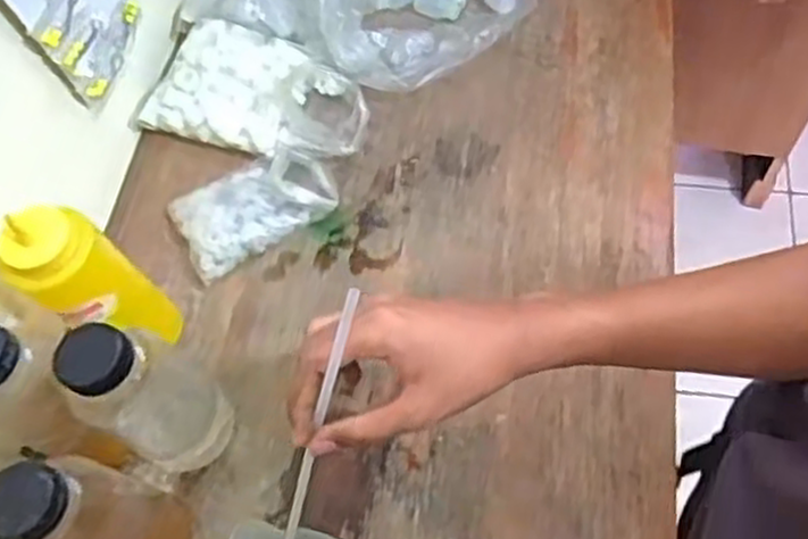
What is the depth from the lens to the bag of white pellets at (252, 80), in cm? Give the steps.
Edges: (163, 74), (367, 125)
Actual size parallel to the image plane ≈ 19.6 cm
Size in pixels = √((367 - 163)² + (125 - 74)²) = 210 px
Focal length ≈ 830 px
Distance from the camera = focal length · actual size / size in pixels = 830 · 19.6 / 210 = 77.5 cm
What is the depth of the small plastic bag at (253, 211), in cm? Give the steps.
Edges: (187, 246), (330, 174)
Actual size parallel to the image plane ≈ 13.9 cm
Size in pixels = √((330 - 187)² + (246 - 174)²) = 160 px
Distance from the camera = focal length · actual size / size in pixels = 830 · 13.9 / 160 = 72.1 cm
